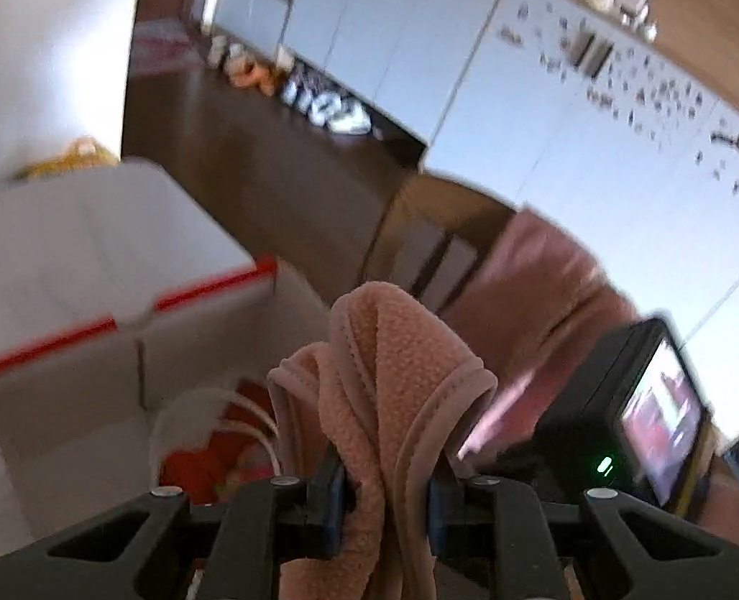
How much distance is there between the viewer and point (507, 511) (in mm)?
83

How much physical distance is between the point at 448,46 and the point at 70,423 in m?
1.891

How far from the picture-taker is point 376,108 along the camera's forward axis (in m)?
2.195

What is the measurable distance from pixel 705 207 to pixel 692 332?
435 mm

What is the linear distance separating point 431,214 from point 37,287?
48.8 centimetres

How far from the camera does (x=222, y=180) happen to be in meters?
1.797

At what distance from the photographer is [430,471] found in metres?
0.109

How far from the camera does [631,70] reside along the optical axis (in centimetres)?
143.0

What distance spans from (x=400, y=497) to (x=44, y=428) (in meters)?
0.281

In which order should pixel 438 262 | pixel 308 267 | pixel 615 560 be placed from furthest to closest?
pixel 308 267, pixel 438 262, pixel 615 560

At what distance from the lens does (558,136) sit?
1.684m

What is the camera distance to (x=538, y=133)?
1732mm

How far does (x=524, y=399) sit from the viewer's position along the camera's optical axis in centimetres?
65.7

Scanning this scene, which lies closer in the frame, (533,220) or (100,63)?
(533,220)

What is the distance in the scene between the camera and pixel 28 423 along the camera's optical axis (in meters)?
0.274

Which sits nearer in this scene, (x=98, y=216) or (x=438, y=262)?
(x=98, y=216)

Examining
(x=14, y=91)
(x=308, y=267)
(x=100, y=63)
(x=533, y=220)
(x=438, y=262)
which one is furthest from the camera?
(x=308, y=267)

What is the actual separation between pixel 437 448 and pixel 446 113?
2004 millimetres

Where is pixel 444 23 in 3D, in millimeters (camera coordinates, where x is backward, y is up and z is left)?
(-1795, 1031, -272)

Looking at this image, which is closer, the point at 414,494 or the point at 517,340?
the point at 414,494

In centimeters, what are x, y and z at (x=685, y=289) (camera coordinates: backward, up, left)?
(-155.9, 4.5, -104.3)

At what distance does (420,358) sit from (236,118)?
2217 millimetres

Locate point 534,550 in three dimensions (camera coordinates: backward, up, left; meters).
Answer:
(-0.070, -0.036, -0.024)
